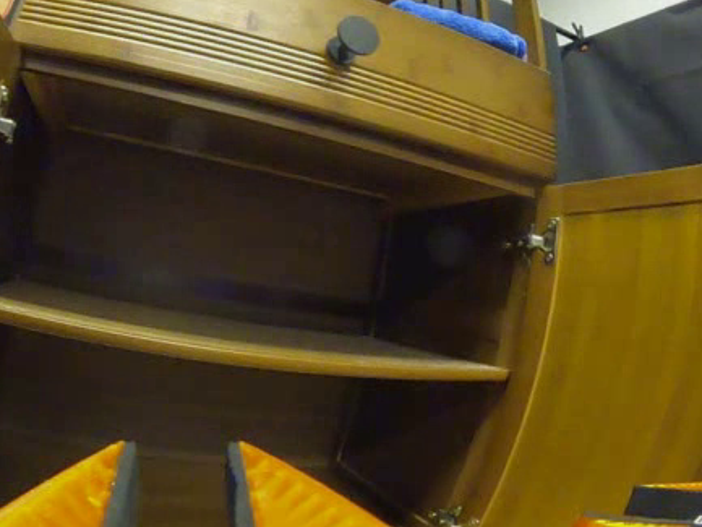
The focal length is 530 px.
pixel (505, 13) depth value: 46.0 inches.
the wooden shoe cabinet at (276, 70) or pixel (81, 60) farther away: The wooden shoe cabinet at (276, 70).
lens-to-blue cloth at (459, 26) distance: 21.0 inches.
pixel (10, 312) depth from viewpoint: 13.1 inches.
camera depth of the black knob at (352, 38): 15.6 inches.
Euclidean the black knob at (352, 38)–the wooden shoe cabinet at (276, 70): 2.9 inches.
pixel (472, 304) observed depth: 25.6 inches.
